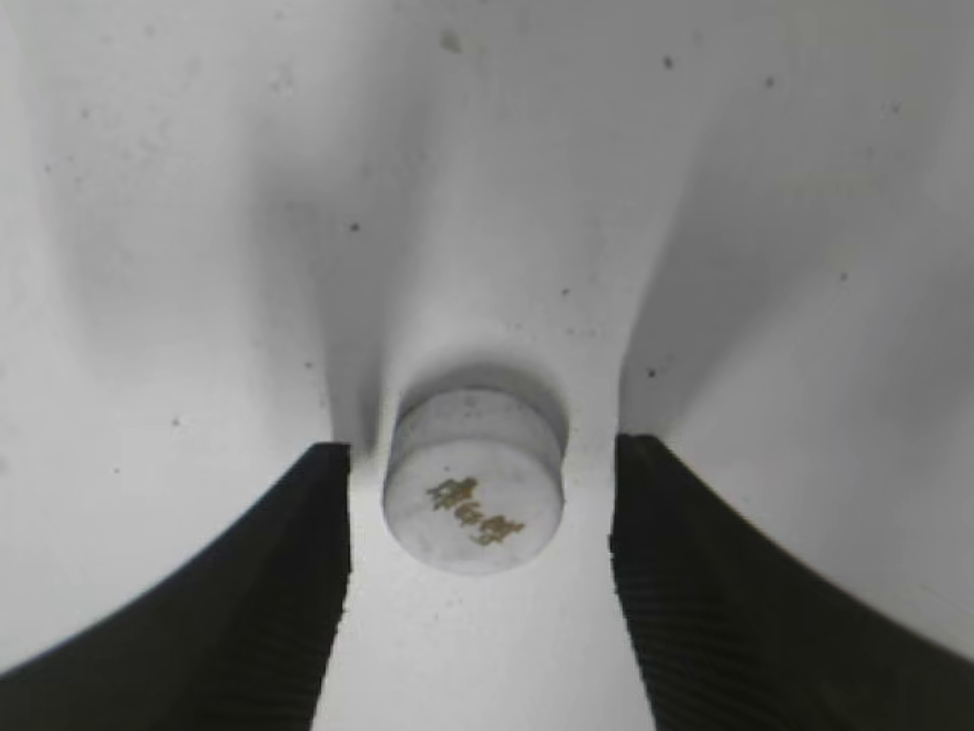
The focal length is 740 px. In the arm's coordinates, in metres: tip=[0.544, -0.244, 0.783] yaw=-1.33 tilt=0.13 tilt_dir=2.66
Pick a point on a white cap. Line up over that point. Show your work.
White cap: at (474, 480)
Spot straight below the gripper: (483, 494)
Gap right in the picture ≈ -0.002 m
Gap up in the picture ≈ 0.005 m
Picture right, in the arm's axes = (cos(yaw), sin(yaw)) = (cos(-1.33), sin(-1.33)) = (0.238, -0.971)
Picture up, in the arm's axes = (-sin(yaw), cos(yaw)) = (0.971, 0.238)
Move = gap right × picture right + gap up × picture up = -0.002 × (0.238, -0.971) + 0.005 × (0.971, 0.238) = (0.004, 0.003) m
New position = tip + move = (0.544, -0.244) + (0.004, 0.003) = (0.548, -0.241) m
Length of the move = √(0.004² + 0.003²) = 0.005 m
Lined up before moving (within 0.02 m)? 0.005 < 0.02, so yes
